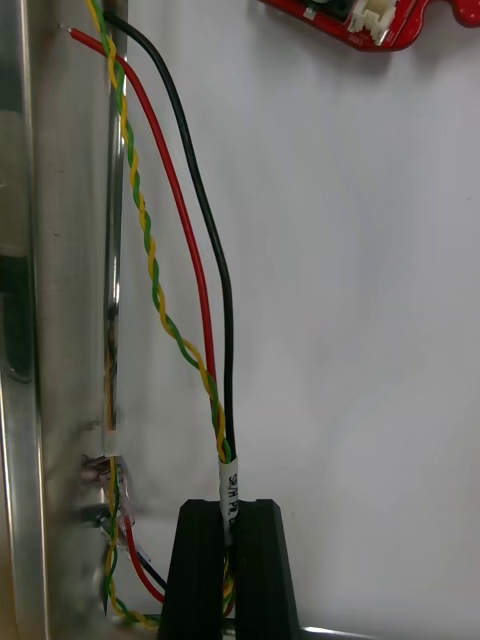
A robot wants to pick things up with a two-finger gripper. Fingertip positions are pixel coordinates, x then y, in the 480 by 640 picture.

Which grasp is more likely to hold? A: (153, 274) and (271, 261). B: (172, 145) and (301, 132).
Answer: A

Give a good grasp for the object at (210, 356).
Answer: [[149, 261], [268, 248]]

